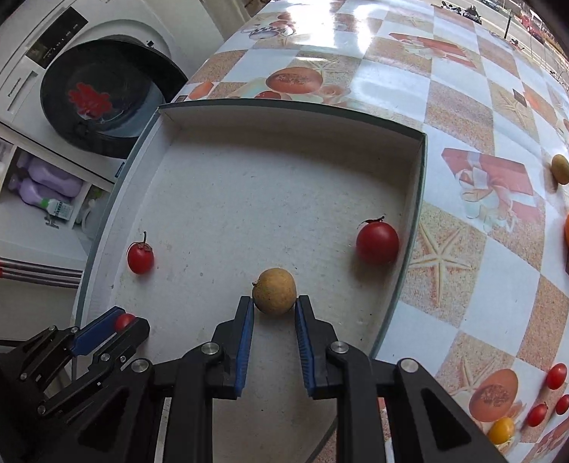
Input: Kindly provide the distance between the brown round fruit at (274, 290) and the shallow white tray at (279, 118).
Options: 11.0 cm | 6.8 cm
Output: 11.0 cm
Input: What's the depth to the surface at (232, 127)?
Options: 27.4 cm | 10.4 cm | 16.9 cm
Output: 16.9 cm
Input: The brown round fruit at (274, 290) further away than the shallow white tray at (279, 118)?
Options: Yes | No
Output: No
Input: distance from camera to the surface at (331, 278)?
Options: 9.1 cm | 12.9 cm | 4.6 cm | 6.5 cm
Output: 12.9 cm
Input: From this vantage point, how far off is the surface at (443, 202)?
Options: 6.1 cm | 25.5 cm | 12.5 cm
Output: 12.5 cm
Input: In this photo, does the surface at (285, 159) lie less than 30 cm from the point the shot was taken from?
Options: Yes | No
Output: Yes
